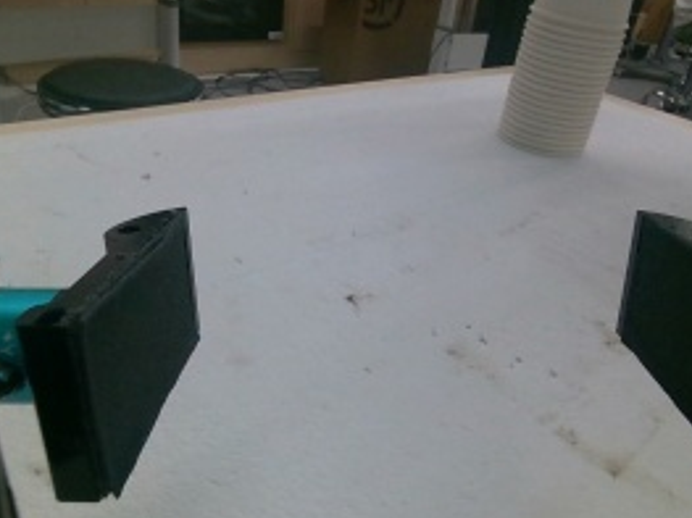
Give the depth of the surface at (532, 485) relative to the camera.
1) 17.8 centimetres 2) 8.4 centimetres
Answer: 1)
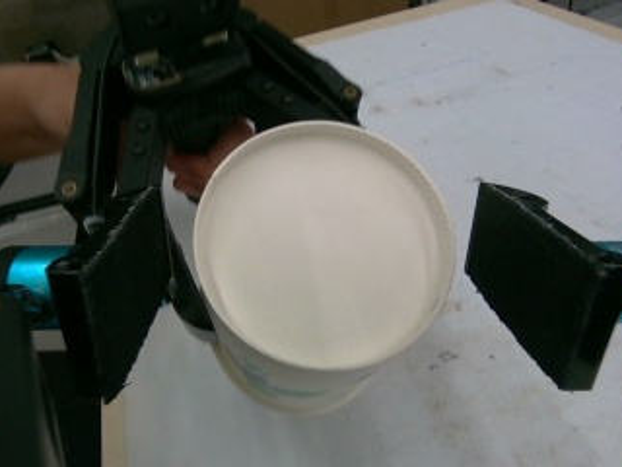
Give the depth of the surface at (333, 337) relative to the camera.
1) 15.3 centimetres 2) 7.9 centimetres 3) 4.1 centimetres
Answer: 2)
